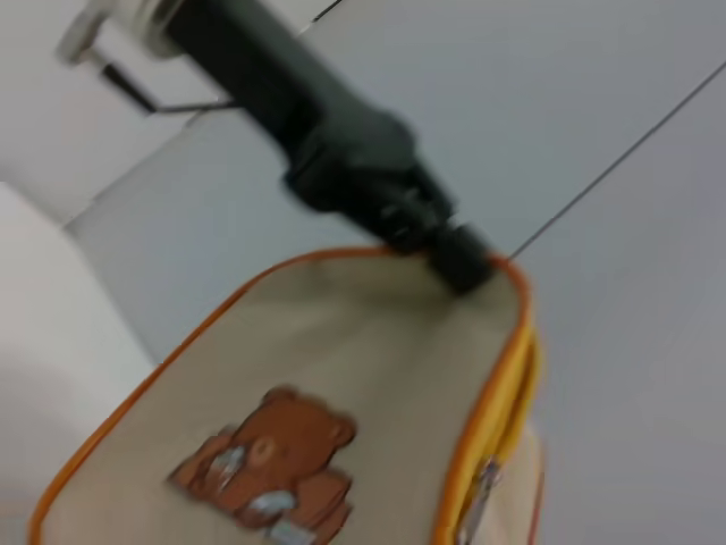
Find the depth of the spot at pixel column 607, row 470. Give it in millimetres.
Estimated at 498 mm.

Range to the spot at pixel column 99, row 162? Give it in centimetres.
Its depth is about 76.1 cm.

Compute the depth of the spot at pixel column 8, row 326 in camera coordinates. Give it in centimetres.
The camera is 46.8 cm from the spot at pixel column 8, row 326.

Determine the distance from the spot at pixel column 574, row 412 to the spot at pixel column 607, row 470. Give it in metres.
My estimate is 0.047 m.

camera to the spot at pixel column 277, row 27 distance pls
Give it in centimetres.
Maybe 22.1 cm.

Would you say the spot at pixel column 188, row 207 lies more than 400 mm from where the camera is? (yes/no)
Yes.

